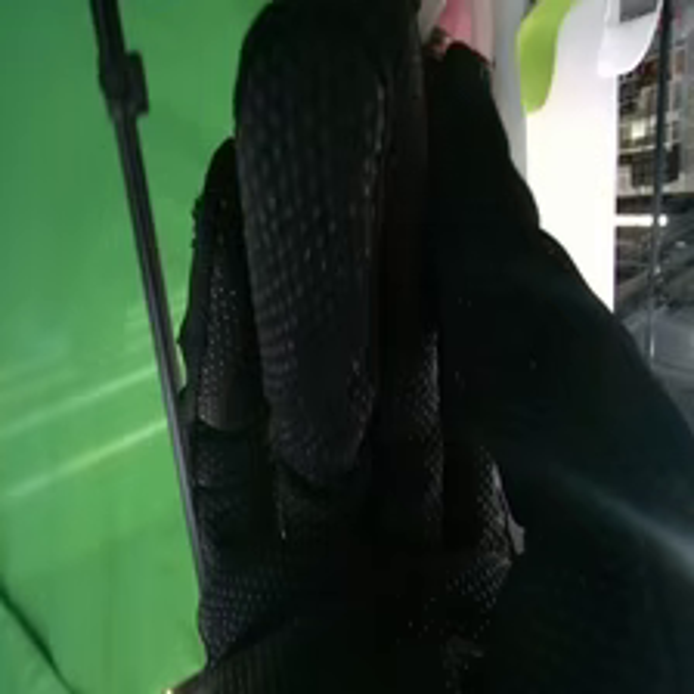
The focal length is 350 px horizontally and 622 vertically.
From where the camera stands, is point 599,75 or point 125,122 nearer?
point 125,122

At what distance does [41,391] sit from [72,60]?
533mm

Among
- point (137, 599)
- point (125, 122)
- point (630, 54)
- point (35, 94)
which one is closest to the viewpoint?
point (125, 122)

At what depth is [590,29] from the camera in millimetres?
2366

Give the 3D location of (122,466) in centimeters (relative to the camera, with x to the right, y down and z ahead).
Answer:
(-72.9, 21.9, 111.0)

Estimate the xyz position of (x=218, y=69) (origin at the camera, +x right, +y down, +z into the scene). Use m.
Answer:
(-0.393, -0.460, 1.035)

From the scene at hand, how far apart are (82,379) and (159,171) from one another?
0.423 m

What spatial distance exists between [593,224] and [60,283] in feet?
10.441

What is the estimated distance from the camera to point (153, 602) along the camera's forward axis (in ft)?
3.920

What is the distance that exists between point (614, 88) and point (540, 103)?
53.6 cm

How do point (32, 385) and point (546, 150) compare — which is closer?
point (32, 385)

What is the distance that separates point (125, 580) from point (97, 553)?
0.328ft

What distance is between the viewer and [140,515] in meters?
1.147

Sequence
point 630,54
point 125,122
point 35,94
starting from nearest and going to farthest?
point 125,122 < point 35,94 < point 630,54

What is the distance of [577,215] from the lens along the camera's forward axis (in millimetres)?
2613

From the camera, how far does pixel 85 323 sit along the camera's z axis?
40.32 inches

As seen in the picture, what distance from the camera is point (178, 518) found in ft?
3.886

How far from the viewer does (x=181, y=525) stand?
3.907ft

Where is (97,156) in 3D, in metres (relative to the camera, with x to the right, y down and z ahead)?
(-0.713, -0.298, 0.977)

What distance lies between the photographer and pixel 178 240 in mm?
1058

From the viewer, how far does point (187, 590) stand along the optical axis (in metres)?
1.224

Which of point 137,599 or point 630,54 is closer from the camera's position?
point 137,599

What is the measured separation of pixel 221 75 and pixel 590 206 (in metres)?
2.703
